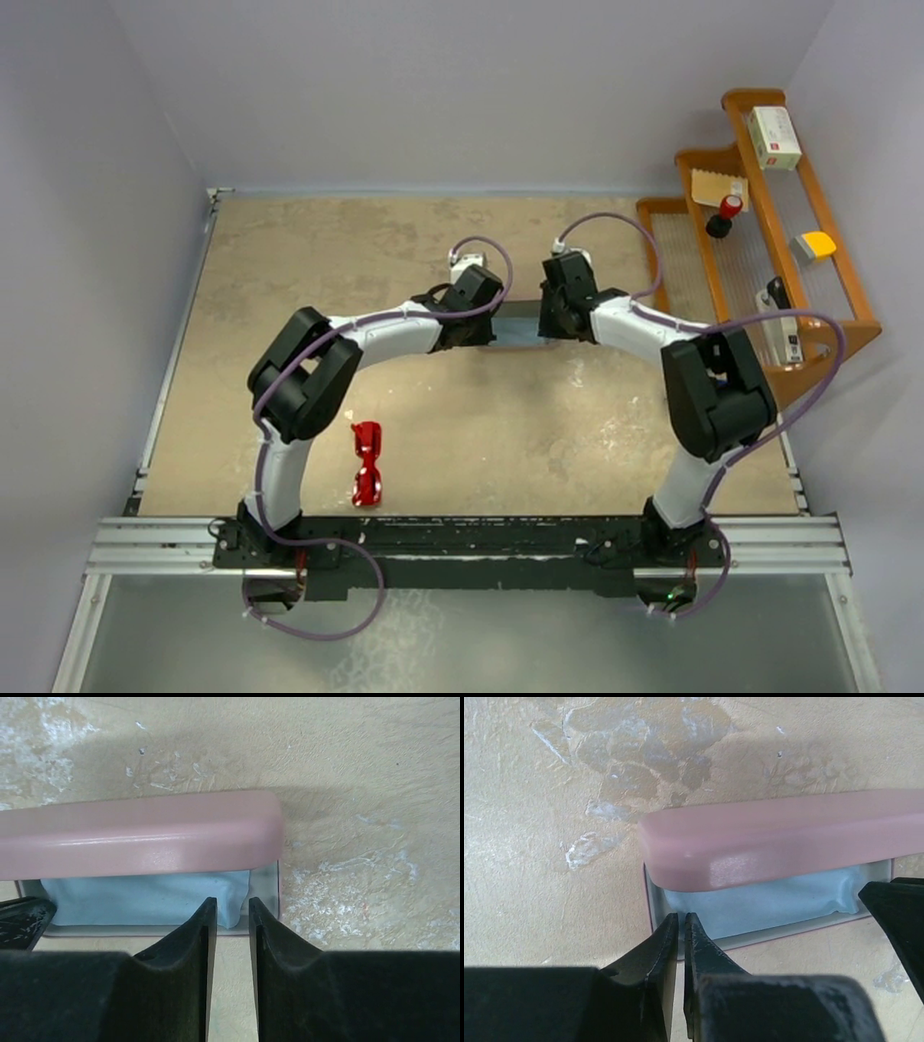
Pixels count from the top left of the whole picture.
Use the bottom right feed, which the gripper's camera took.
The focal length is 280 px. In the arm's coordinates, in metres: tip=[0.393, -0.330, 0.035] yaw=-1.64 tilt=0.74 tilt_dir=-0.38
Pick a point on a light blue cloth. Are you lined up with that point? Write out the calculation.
Light blue cloth: at (773, 906)
Where the gripper would land if lowered vertically: (676, 911)
Offset right in the image ≈ 0.061 m
Offset up in the image ≈ 0.000 m
Image right, in the arm's axes = (cos(yaw), sin(yaw)) = (cos(-1.64), sin(-1.64)) = (-0.069, -0.998)
Image up, in the arm's axes = (-sin(yaw), cos(yaw)) = (0.998, -0.069)
Move = offset right × image right + offset up × image up = 0.061 × (-0.069, -0.998) + 0.000 × (0.998, -0.069) = (-0.004, -0.061) m
New position = tip + move = (0.393, -0.330) + (-0.004, -0.061) = (0.389, -0.391) m
Distance to move = √((-0.004)² + (-0.061)²) = 0.061 m
Lined up (within 0.02 m)? 0.061 ≥ 0.02, so no
